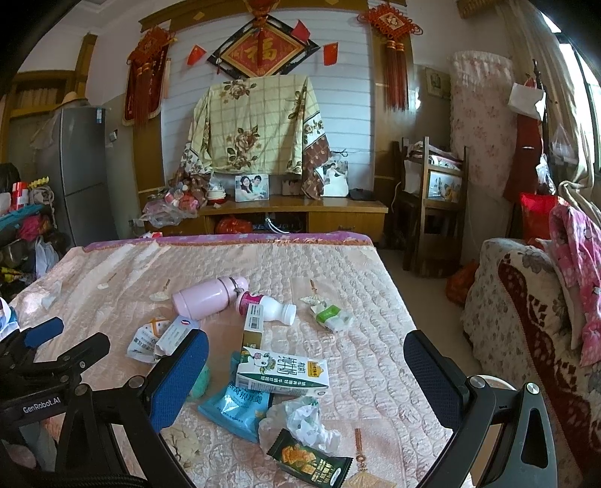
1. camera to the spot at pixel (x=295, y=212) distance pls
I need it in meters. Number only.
1.55
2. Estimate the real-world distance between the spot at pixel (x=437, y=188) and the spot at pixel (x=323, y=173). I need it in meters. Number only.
0.82
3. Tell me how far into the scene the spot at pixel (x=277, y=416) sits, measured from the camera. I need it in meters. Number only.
0.23
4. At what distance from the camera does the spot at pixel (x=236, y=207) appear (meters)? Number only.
1.49
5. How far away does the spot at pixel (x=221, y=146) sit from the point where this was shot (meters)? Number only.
1.43
